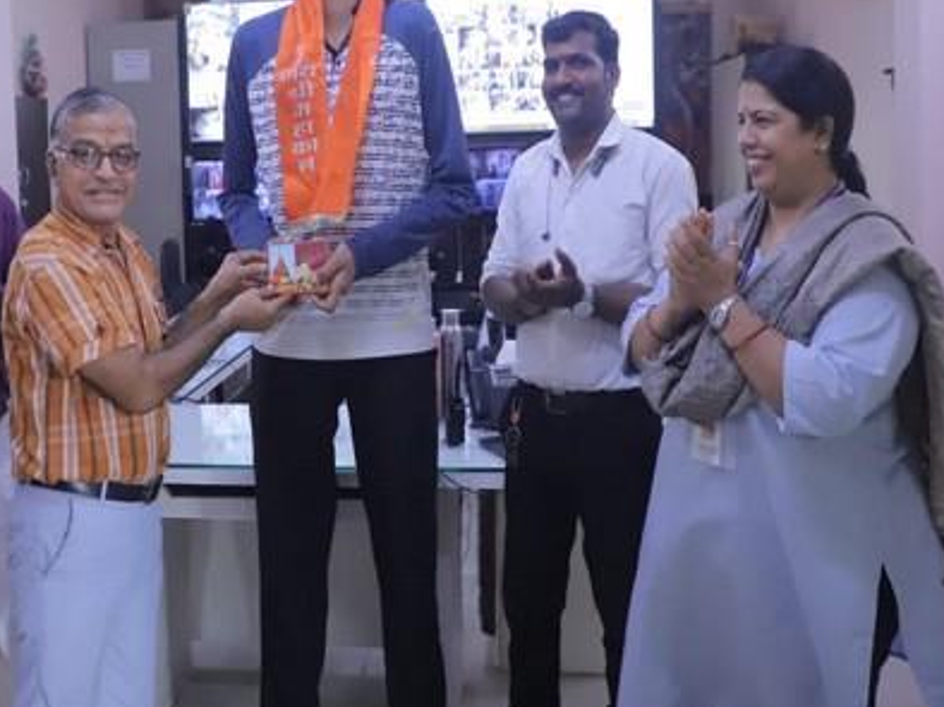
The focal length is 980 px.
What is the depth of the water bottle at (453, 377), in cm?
237.7
